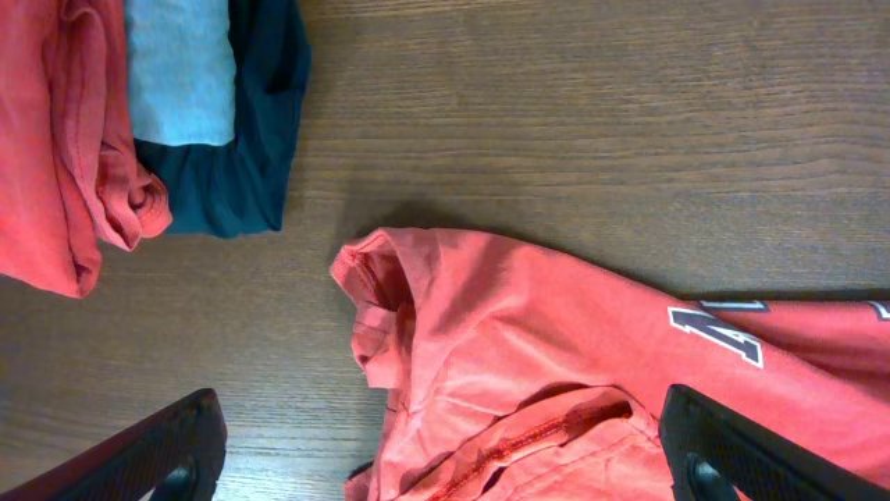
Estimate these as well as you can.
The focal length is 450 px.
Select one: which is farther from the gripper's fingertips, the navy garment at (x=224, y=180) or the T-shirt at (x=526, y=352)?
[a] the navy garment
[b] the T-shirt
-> [a] the navy garment
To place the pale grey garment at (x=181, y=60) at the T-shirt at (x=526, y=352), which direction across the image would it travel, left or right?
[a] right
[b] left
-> [a] right
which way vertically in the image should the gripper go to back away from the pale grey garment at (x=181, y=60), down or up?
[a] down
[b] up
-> [a] down
